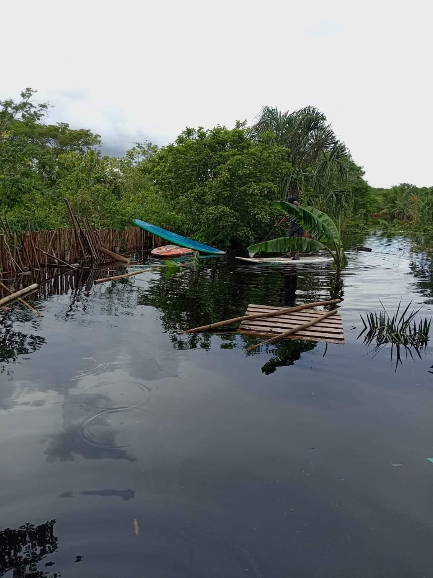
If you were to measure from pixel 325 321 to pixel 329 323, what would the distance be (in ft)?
0.40

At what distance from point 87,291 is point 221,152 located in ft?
38.6

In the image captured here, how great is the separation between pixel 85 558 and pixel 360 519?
195cm

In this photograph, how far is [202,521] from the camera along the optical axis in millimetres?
3053

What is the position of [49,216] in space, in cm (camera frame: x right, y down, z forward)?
(-687, -300, 1739)

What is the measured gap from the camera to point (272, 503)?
128 inches

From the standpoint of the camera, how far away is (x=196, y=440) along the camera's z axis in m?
4.04

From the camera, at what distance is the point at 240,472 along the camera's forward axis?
3.61 meters

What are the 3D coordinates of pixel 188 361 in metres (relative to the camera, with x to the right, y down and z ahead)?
(-0.40, 1.03, 6.00)

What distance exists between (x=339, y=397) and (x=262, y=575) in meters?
2.73

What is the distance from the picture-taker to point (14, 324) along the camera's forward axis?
7.41 m

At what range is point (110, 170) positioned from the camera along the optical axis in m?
29.0

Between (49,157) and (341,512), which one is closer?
(341,512)

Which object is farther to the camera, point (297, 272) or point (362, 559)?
point (297, 272)

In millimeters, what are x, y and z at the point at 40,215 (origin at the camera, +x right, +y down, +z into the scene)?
(-6700, -2813, 16094)

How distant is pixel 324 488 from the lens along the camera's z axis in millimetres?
3428

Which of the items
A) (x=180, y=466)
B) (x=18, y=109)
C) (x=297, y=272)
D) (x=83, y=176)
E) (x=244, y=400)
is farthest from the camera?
(x=18, y=109)

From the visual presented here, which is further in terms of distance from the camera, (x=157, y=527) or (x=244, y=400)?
(x=244, y=400)

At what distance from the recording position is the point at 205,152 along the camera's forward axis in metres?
19.9

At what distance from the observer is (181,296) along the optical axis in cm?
1002

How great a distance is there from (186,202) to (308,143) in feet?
28.8

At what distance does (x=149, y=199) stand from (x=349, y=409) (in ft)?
66.3

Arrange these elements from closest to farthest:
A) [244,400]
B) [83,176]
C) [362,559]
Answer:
[362,559] < [244,400] < [83,176]
